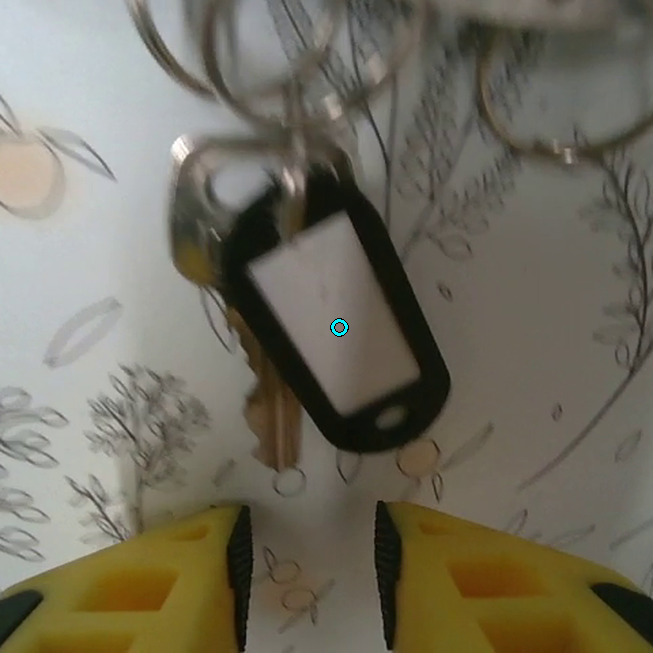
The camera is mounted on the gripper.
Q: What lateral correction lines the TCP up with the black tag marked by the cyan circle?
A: right by 0.3 centimetres
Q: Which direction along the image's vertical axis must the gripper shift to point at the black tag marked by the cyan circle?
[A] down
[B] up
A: [B] up
